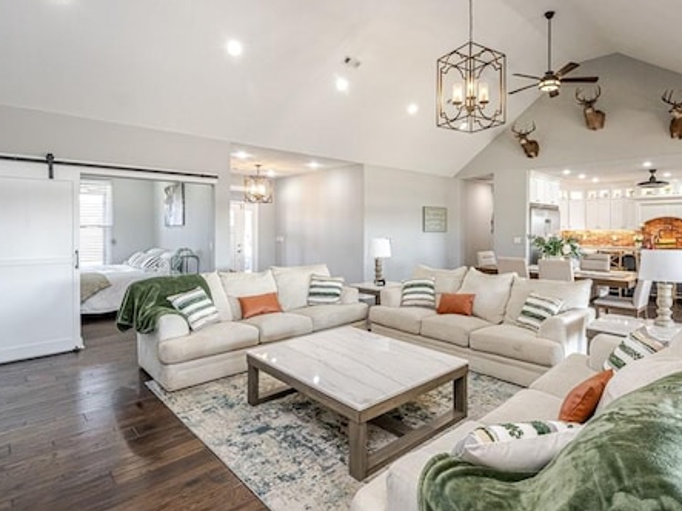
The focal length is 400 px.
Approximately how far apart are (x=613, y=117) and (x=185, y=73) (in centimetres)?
662

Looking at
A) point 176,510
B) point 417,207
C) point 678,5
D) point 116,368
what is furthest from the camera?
point 417,207

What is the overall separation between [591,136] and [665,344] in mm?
5947

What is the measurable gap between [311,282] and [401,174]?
149 inches

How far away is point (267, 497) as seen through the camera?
2.31 meters

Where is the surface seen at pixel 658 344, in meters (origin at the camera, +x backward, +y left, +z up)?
(-1.94, -1.68, -0.47)

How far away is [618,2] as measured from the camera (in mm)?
3847

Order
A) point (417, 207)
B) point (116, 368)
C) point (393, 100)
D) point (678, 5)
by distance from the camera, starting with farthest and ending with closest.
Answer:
point (417, 207) > point (393, 100) > point (116, 368) > point (678, 5)

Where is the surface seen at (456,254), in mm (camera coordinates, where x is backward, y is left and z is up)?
(-9289, -2794, 43)

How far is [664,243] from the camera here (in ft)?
27.8

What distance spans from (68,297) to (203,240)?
69.3 inches

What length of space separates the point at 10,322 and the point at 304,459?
392 cm

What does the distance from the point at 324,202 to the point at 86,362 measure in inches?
190

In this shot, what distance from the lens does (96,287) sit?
6424mm

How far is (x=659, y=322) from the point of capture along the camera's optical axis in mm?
2710

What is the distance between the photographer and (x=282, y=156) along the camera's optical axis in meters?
6.93

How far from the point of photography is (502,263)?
6.37 meters

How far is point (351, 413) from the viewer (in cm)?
238

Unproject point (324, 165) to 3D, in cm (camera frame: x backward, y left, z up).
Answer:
(-777, 26, 175)

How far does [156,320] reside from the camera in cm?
393

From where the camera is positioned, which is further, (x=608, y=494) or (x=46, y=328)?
(x=46, y=328)

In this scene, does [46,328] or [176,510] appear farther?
[46,328]

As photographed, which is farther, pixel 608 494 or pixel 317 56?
pixel 317 56
